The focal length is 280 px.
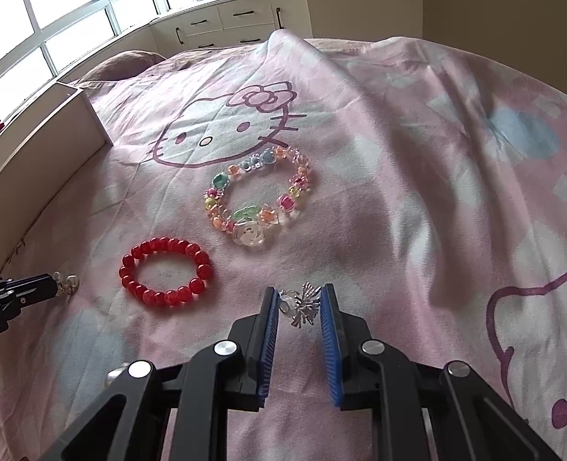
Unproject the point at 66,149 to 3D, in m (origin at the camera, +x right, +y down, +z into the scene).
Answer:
(-0.301, -0.107, 0.291)

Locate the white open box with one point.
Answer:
(26, 160)

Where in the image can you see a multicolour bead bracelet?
(257, 198)

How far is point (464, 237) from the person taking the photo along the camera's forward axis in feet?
0.441

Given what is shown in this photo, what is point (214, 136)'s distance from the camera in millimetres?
245

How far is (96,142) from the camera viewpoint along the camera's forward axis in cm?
33.2

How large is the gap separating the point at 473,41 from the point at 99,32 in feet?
8.876

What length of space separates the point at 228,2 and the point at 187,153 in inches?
57.00

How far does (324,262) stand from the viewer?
0.151m

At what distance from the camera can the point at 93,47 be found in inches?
64.33

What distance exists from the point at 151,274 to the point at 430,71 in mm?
329

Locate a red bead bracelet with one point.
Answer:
(166, 273)

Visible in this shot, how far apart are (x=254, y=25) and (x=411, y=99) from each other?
1.390 meters

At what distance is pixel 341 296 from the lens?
13.8 cm

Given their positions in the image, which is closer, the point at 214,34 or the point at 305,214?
the point at 305,214

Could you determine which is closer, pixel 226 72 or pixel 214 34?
pixel 226 72

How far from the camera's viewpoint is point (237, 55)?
0.393m

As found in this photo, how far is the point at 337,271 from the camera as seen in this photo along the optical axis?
14.6cm

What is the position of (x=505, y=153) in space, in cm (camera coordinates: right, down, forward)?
(17.5, -6.0, 16.5)

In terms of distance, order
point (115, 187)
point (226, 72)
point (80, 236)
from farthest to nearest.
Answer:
point (226, 72) > point (115, 187) > point (80, 236)
